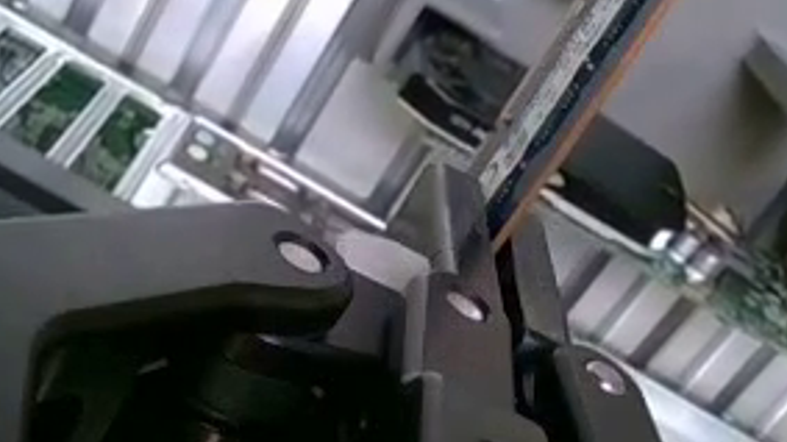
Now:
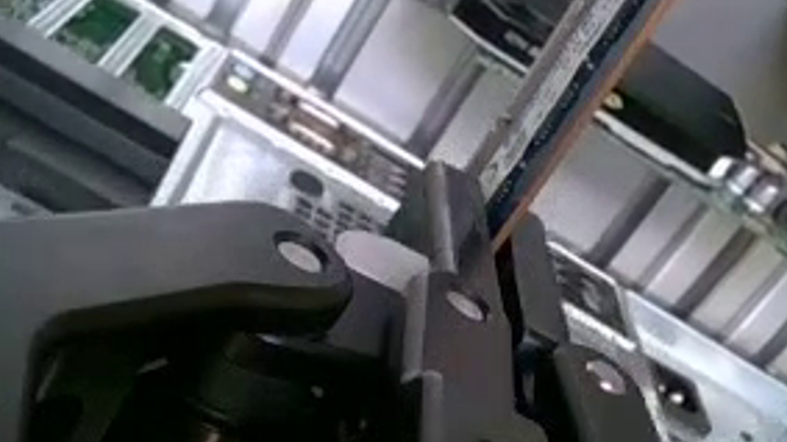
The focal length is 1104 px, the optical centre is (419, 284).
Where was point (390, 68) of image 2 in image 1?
[349, 131]
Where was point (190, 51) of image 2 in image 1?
[153, 119]
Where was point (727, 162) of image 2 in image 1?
[667, 235]
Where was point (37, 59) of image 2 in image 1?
out of view
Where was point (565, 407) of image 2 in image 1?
on the gripper
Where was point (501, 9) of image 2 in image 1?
[446, 92]
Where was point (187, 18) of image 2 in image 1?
[151, 84]
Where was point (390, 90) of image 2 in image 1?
[350, 151]
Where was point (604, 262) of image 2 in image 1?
hidden
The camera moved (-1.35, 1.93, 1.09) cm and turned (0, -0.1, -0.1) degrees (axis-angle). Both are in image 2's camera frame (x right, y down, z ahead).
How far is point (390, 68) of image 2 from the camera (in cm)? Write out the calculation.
In image 1: (349, 131)
Lens distortion: small
With the camera's turn undone = (349, 131) rotated by (0, 0.1, 0.1) degrees = (351, 131)
Parallax in y = 131 - 68 = 63 px
Pixels from centre = 131 - 284 = -153 px
Depth = (focal length * move down - pixels from centre * move ahead) / parallax = (1104 * 1.93 - (-153) * 1.09) / 63 = (2130.72 - (-166.77)) / 63 = 2297.49 / 63 = 36.5 cm
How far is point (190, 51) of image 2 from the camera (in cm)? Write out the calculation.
In image 1: (153, 119)
Lens distortion: small
With the camera's turn undone = (153, 119) rotated by (0, 0.1, 0.1) degrees = (155, 119)
Parallax in y = 119 - 51 = 68 px
Pixels from centre = 119 - 284 = -165 px
Depth = (focal length * move down - pixels from centre * move ahead) / parallax = (1104 * 1.93 - (-165) * 1.09) / 68 = (2130.72 - (-179.85)) / 68 = 2310.57 / 68 = 34.0 cm
